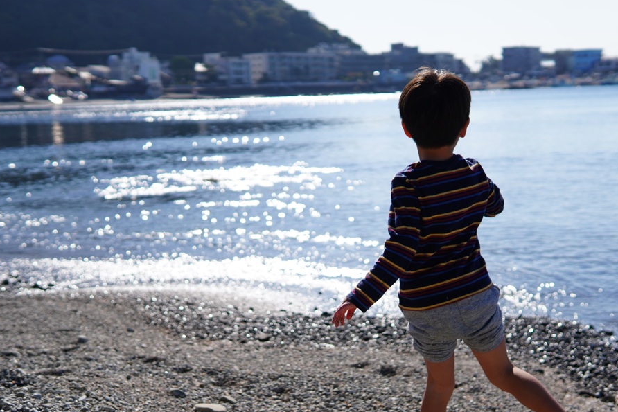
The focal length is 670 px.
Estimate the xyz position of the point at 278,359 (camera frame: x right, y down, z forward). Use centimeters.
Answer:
(-26, 128, 555)

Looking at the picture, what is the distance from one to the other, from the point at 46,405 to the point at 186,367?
133 cm

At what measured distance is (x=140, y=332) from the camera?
642 centimetres

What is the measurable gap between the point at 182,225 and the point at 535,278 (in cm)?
737

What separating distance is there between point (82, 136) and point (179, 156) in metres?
15.6

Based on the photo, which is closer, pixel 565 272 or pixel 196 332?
pixel 196 332

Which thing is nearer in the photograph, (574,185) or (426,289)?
(426,289)

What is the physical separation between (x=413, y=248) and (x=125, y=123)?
60.0 metres

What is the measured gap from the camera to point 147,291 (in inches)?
319

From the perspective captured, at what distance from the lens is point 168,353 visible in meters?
5.62

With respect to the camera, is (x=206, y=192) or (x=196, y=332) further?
(x=206, y=192)

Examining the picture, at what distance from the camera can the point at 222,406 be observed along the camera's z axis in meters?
4.27

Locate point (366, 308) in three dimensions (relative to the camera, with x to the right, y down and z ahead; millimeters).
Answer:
(223, 399, 2585)

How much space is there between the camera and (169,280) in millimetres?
8972

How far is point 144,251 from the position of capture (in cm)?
1107

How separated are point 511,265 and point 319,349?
4420 millimetres

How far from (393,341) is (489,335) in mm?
3409

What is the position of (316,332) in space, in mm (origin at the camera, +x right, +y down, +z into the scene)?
(77, 1221, 6410)

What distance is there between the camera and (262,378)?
4.90 meters

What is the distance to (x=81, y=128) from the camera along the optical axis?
52659 millimetres

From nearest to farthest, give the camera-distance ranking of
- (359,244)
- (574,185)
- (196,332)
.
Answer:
(196,332)
(359,244)
(574,185)

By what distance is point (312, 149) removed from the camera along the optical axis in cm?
3356

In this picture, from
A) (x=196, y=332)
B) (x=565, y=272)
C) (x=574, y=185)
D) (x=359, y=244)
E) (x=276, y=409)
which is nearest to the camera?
(x=276, y=409)
